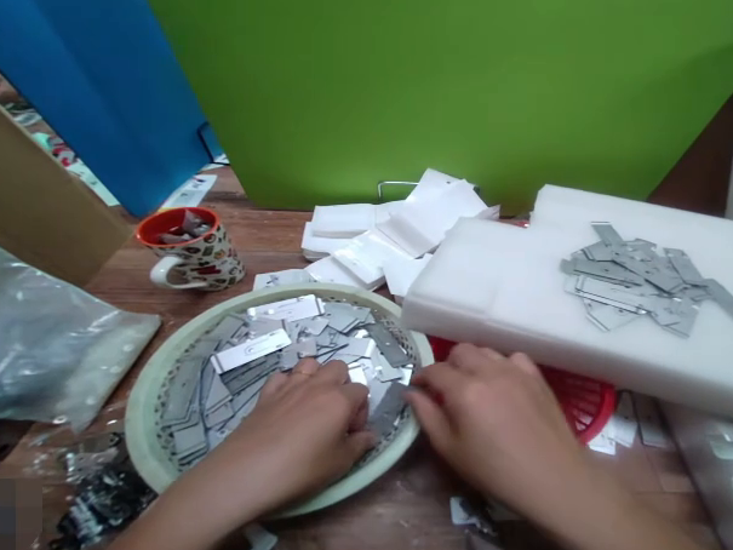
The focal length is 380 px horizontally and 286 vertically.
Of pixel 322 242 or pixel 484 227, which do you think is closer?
pixel 484 227

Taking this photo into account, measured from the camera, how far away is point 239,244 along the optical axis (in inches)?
22.85

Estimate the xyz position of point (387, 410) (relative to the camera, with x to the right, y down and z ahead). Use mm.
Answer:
(19, 148, 329)

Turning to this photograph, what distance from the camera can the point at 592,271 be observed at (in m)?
0.319

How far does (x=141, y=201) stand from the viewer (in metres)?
0.610

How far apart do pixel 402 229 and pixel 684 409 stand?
0.394 metres

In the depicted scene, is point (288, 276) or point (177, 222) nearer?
point (177, 222)

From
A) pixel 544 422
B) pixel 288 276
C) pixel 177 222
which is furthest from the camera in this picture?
pixel 288 276

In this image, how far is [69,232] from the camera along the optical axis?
509 mm

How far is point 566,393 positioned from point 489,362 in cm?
18.6

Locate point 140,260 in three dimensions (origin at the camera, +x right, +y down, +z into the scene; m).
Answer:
(-0.313, -0.030, 0.593)

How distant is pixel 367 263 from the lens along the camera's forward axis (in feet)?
1.549

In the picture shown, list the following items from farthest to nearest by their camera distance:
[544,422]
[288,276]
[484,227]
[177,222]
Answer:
[288,276] → [177,222] → [484,227] → [544,422]

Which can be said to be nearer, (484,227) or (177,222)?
(484,227)

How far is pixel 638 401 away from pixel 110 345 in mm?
543

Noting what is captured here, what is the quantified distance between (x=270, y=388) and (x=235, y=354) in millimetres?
73

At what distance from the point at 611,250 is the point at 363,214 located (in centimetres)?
31.3

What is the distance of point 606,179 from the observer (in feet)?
1.668

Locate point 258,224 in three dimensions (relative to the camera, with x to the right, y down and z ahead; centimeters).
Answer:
(-16.0, -10.3, 60.8)

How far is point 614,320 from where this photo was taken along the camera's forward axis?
0.283 metres

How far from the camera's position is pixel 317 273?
1.589 feet

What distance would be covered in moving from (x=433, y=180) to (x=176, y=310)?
38.9cm

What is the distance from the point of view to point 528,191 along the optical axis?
51.5 cm
